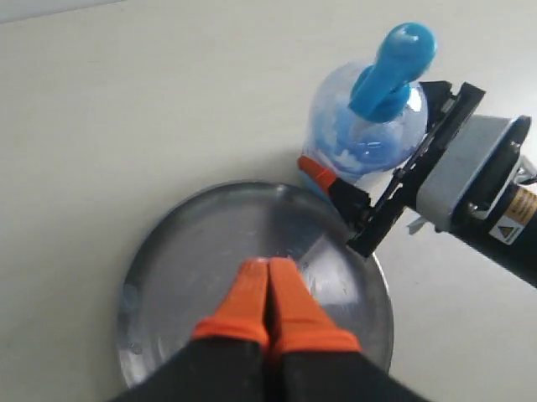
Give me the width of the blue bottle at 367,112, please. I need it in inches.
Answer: 3.2 in.
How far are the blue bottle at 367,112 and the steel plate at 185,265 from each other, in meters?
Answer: 0.228 m.
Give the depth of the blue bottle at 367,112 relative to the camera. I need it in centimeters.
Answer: 26.7 cm.
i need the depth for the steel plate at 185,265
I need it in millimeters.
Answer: 394 mm.
